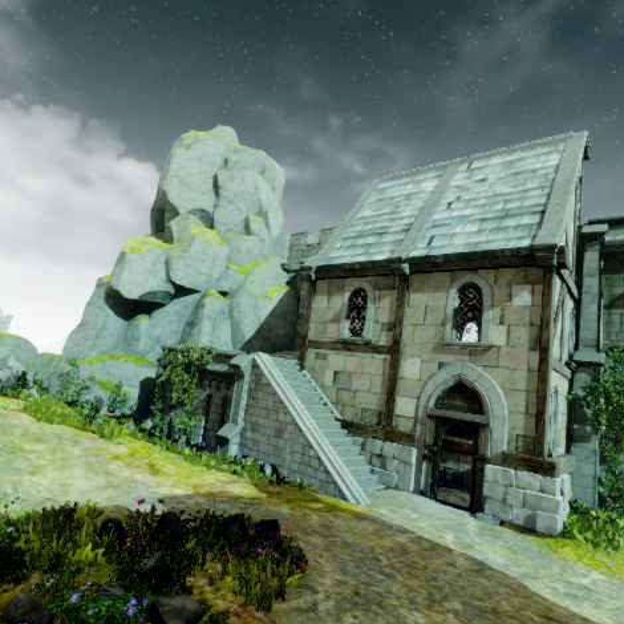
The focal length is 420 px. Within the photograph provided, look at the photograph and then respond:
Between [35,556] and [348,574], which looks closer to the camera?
[35,556]

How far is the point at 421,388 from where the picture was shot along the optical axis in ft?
45.5

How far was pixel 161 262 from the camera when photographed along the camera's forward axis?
20756mm

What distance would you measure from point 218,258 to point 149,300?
416cm

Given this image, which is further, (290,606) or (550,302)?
(550,302)

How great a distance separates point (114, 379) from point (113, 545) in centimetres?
1475

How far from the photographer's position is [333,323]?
16.4 m

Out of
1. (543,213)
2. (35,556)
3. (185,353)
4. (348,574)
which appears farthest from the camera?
(185,353)

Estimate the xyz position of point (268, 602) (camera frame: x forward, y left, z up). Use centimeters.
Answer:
(541, 57, -375)

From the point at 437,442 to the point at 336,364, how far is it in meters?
4.48

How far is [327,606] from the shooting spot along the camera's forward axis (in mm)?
5881

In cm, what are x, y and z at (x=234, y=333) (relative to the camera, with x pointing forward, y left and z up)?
(2096, 395, -109)

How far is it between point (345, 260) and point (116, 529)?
39.9 feet

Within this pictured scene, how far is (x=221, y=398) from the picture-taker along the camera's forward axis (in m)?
15.7

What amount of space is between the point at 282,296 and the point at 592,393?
13907 mm

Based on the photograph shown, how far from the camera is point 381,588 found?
22.1 feet

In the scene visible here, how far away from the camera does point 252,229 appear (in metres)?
24.8

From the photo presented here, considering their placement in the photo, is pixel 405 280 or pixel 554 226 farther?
pixel 405 280

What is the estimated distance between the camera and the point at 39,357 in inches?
861

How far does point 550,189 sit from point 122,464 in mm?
15584

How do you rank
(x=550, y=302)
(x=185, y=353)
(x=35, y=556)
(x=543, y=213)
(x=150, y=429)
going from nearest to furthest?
(x=35, y=556) → (x=550, y=302) → (x=543, y=213) → (x=150, y=429) → (x=185, y=353)

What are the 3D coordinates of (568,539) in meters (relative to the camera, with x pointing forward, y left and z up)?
(10.99, -6.26, -5.61)

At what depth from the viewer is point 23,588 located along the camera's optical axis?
4.91 metres
